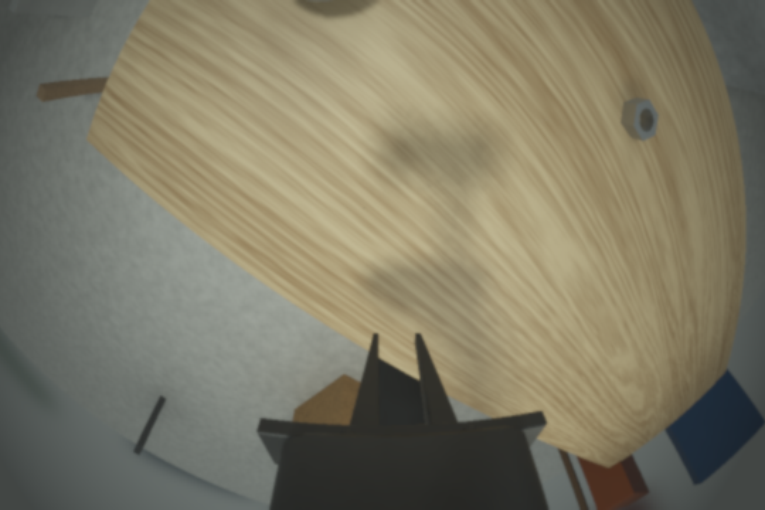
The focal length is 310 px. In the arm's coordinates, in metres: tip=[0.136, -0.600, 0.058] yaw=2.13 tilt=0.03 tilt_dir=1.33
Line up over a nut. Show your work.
Nut: at (645, 119)
Where the gripper would land: (384, 231)
Error right in the picture ≈ 0.224 m
Error up in the picture ≈ 0.115 m
Picture right, in the arm's axes = (cos(yaw), sin(yaw)) = (cos(2.13), sin(2.13)) = (-0.531, 0.848)
Picture up, in the arm's axes = (-sin(yaw), cos(yaw)) = (-0.848, -0.531)
Move = error right * picture right + error up * picture up = 0.224 * (-0.531, 0.848) + 0.115 * (-0.848, -0.531) = (-0.216, 0.129) m
New position = tip + move = (0.136, -0.600) + (-0.216, 0.129) = (-0.080, -0.471) m
Length of the move = sqrt((-0.216)^2 + 0.129^2) = 0.252 m
Already lined up (within 0.02 m)? 0.252 >= 0.02, so no
